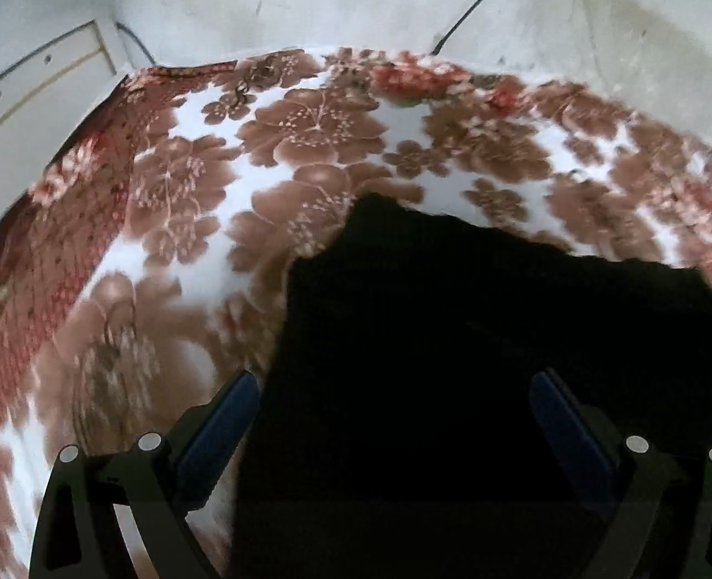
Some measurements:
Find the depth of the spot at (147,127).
Estimated at 0.428 metres.

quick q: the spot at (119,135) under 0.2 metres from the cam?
No

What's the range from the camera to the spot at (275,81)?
Its depth is about 0.492 metres.

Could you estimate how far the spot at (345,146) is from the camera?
About 0.417 metres from the camera.

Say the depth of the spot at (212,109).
The camera is 0.452 metres from the spot at (212,109).

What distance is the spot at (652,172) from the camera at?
The camera is 0.436 metres from the spot at (652,172).

